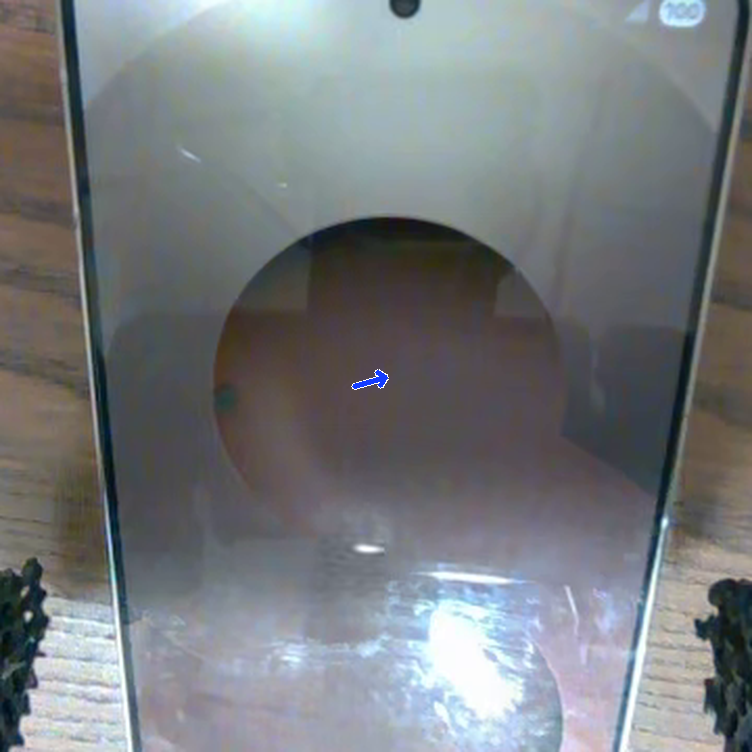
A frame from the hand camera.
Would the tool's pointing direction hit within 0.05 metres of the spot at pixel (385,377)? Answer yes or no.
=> yes
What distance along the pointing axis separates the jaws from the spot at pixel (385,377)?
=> 0.013 metres
